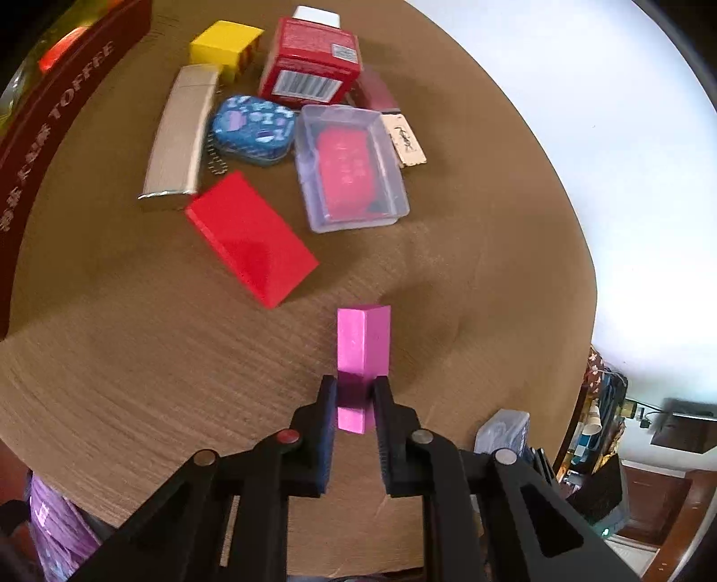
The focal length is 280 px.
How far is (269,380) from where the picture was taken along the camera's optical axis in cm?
12.4

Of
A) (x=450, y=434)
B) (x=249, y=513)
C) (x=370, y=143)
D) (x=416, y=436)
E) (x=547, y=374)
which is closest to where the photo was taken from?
(x=249, y=513)

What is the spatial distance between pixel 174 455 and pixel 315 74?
197mm

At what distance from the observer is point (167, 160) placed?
0.082m

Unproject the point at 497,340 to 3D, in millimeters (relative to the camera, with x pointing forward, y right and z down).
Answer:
(208, 119, 28)

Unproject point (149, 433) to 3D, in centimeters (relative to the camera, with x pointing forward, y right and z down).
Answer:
(9.3, -9.8, 6.0)

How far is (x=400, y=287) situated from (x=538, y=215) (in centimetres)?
23.6

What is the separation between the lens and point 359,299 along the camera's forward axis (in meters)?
0.147

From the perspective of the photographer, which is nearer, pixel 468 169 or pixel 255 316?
pixel 255 316

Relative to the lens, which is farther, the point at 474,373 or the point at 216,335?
the point at 474,373

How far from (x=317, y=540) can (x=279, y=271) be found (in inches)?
6.69

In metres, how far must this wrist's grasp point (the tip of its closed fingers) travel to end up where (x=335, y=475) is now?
0.065

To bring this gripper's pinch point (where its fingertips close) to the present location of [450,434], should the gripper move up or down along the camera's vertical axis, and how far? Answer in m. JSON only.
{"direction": "down", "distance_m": 0.061}

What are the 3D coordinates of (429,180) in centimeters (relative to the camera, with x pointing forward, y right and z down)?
(17.3, 5.2, -8.8)

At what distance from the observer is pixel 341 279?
14.2 cm

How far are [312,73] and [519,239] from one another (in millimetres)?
231

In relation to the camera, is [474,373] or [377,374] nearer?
[377,374]

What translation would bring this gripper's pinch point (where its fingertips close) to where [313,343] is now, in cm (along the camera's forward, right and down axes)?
(0.4, -2.0, -1.7)

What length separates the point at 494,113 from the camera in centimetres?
23.1

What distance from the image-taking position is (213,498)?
4.7 cm

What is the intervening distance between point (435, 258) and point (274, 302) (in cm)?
11.0

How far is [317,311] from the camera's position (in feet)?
0.446

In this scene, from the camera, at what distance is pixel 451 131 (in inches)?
7.45

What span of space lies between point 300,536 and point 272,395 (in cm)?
10.2

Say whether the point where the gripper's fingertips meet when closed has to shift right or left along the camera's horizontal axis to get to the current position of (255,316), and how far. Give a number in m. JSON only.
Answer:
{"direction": "left", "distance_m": 0.046}

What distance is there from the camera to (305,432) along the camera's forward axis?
7.2 cm

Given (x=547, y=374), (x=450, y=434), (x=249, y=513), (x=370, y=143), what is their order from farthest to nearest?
(x=547, y=374)
(x=450, y=434)
(x=370, y=143)
(x=249, y=513)
